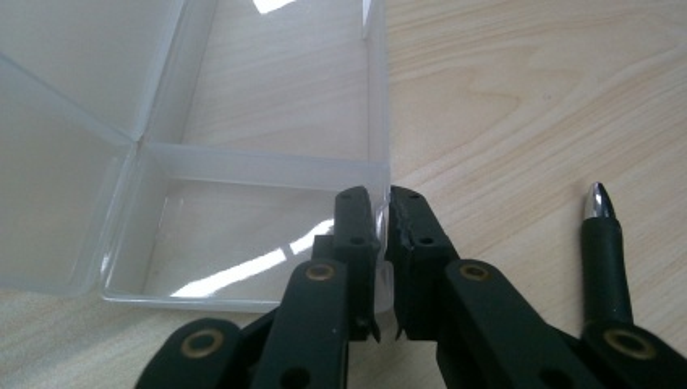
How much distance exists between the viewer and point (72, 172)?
0.337 feet

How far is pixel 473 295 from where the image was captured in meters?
0.063

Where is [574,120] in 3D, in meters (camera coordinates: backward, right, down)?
(-0.153, 0.101, -0.033)

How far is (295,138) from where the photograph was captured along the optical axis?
12.7cm

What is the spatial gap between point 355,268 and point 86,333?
0.251ft

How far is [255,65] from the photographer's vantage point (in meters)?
0.138

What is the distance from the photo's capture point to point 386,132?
0.130m

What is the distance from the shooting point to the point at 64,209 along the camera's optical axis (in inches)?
3.98

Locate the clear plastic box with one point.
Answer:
(242, 162)

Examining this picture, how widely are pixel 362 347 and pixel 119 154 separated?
87mm

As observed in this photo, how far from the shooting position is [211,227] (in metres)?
0.109

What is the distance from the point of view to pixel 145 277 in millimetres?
98

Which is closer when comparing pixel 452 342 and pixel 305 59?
pixel 452 342

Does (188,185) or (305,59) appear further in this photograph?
(305,59)

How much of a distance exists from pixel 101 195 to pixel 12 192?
31 millimetres

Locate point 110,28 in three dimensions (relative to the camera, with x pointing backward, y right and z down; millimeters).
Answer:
(-132, -88, -63)

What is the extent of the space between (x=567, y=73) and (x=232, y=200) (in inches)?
6.41

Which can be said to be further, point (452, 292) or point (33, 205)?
point (33, 205)
